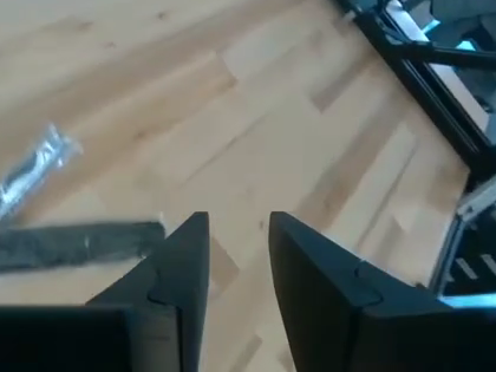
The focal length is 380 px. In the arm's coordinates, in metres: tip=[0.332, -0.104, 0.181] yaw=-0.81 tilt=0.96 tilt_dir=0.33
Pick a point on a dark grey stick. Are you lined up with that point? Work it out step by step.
Dark grey stick: at (72, 246)
Where the gripper would land, going straight down: (82, 307)
Offset right in the picture ≈ -0.013 m
Offset up in the picture ≈ 0.040 m
Picture right, in the arm's axes = (cos(yaw), sin(yaw)) = (cos(-0.81), sin(-0.81)) = (0.689, -0.724)
Picture up, in the arm's axes = (-sin(yaw), cos(yaw)) = (0.724, 0.689)
Move = offset right × picture right + offset up × picture up = -0.013 × (0.689, -0.724) + 0.040 × (0.724, 0.689) = (0.020, 0.037) m
Goal = tip + move = (0.332, -0.104) + (0.020, 0.037) = (0.352, -0.067) m
Distance to move = √(0.020² + 0.037²) = 0.042 m
Lined up (within 0.02 m)? 0.042 ≥ 0.02, so no
